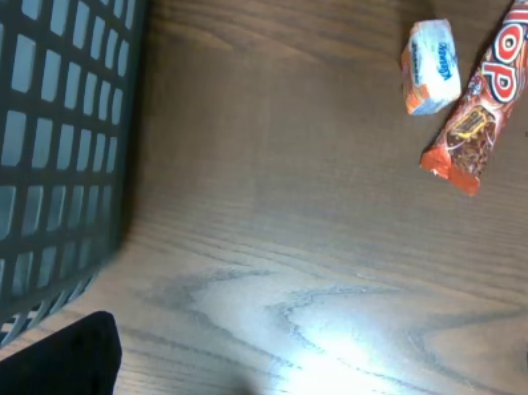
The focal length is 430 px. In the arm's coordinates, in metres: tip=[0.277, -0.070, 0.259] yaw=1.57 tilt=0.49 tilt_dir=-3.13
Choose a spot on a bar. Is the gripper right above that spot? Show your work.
Bar: pixel (498, 85)
Going straight down, the gripper lands at: (323, 238)
Offset right in the picture ≈ 0.136 m
Offset up in the picture ≈ 0.122 m
Picture right, in the arm's axes = (cos(yaw), sin(yaw)) = (cos(1.57), sin(1.57)) = (0.001, 1.000)
Picture up, in the arm's axes = (-sin(yaw), cos(yaw)) = (-1.000, 0.001)
Move = offset right × picture right + offset up × picture up = 0.136 × (0.001, 1.000) + 0.122 × (-1.000, 0.001) = (-0.122, 0.136) m
Goal = tip + move = (0.277, -0.070) + (-0.122, 0.136) = (0.155, 0.066) m
Length of the move = √((-0.122)² + 0.136²) = 0.183 m
Lined up (within 0.02 m)? 0.183 ≥ 0.02, so no
